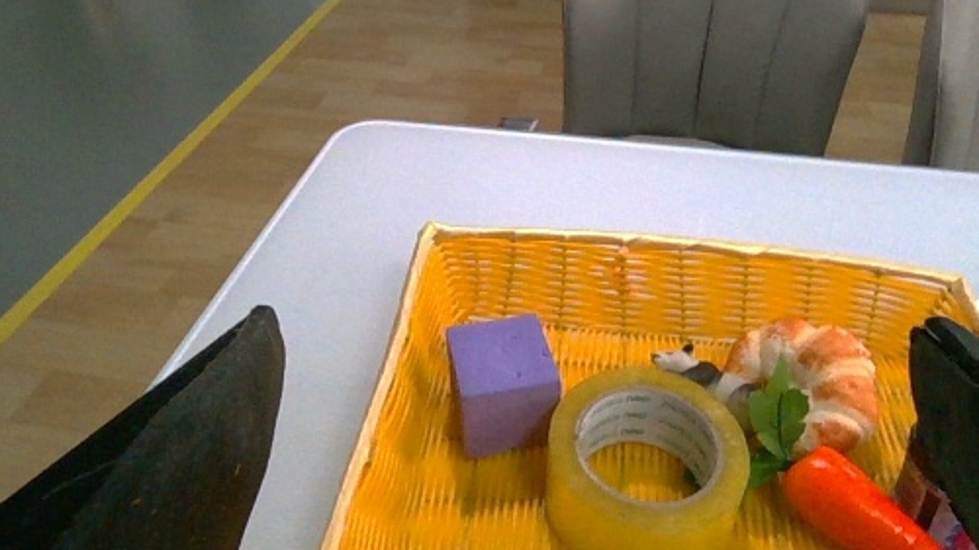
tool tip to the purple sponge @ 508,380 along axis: 248 mm
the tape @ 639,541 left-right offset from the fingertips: 52 mm right
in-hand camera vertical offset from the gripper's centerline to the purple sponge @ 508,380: 254 mm down
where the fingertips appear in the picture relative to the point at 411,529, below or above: above
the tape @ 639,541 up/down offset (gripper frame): 282 mm down
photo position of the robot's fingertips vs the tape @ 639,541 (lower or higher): higher
